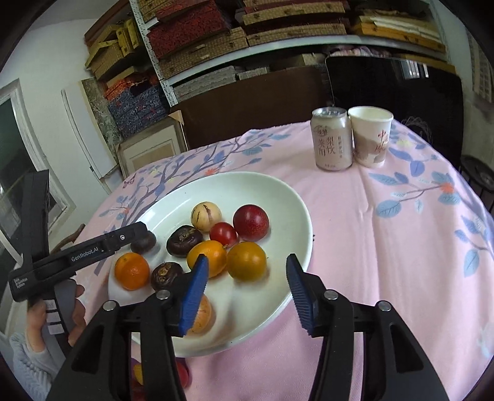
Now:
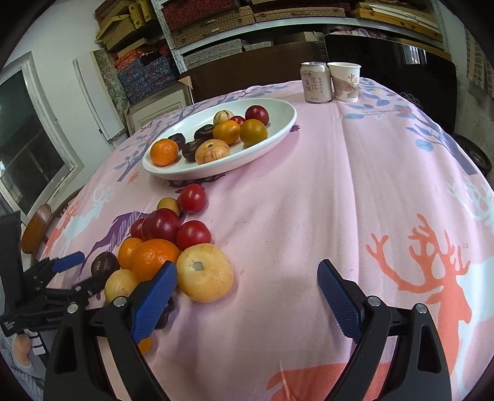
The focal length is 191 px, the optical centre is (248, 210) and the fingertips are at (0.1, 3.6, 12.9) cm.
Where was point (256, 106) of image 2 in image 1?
[249, 207]
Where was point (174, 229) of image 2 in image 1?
out of view
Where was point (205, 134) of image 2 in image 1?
[180, 250]
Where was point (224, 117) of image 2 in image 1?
[205, 218]
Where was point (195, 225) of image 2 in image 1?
out of view
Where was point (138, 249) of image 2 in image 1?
out of view
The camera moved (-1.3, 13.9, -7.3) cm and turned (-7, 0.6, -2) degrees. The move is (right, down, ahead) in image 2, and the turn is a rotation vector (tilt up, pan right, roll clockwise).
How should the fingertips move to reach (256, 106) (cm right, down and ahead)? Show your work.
In image 1: (249, 207)
Lens distortion: too large to triangulate
Depth by eye ~ 26.9 cm
Right of the camera ~ 1.3 cm
Down from the camera ~ -16.4 cm
From the fingertips = (right, down, depth) - fingertips = (1.3, -16.4, 26.9) - (0.1, 3.6, 12.9) = (1.2, -20.0, 14.0) cm
Would closing now pinch that exact spot? no
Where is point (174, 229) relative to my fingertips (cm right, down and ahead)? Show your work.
In image 1: out of view, so can't triangulate
Depth by eye ~ 15.8 cm
Right of the camera ~ -6.5 cm
Down from the camera ~ 1.7 cm
From the fingertips = (right, down, depth) - fingertips = (-6.5, 1.7, 15.8) - (0.1, 3.6, 12.9) = (-6.6, -1.9, 2.9) cm
Would closing now pinch that exact spot? no
